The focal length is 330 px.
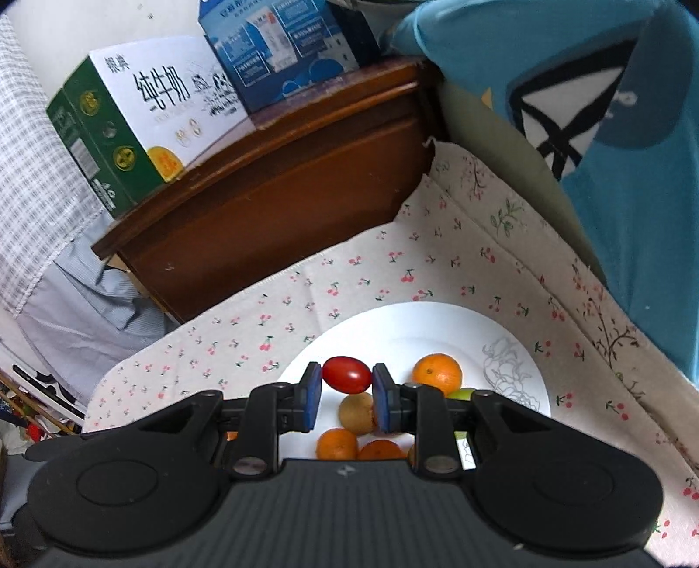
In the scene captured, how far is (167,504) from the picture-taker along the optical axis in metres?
0.041

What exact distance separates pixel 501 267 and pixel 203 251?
351 mm

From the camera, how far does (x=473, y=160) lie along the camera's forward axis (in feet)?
0.808

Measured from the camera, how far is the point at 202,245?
0.391 metres

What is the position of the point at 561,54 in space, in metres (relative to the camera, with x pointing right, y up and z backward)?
(0.092, 0.102, -0.087)

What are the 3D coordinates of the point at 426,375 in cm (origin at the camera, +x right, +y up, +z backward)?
(5.1, -5.1, -19.5)

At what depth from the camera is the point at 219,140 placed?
390 millimetres

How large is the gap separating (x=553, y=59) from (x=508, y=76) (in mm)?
50

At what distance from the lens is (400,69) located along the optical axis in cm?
25.6

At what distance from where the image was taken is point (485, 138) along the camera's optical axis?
0.220 meters

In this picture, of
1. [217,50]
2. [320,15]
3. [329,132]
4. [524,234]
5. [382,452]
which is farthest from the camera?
[217,50]

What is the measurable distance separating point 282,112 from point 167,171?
0.150m

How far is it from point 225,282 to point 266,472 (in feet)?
1.353

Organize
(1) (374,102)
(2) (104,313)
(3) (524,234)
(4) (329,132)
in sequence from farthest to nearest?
(2) (104,313) > (4) (329,132) > (1) (374,102) > (3) (524,234)

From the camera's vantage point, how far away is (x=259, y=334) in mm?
333

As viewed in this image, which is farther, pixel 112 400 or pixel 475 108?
pixel 112 400

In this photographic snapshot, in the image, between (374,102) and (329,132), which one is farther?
(329,132)

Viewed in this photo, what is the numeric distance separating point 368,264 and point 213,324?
0.202 m

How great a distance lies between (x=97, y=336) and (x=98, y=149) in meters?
0.445

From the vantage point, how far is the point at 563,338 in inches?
7.01

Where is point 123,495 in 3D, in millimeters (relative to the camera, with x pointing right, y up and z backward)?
(-40, -36, -40)

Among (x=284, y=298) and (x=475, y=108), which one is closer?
(x=475, y=108)

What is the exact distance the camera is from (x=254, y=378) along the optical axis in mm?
294
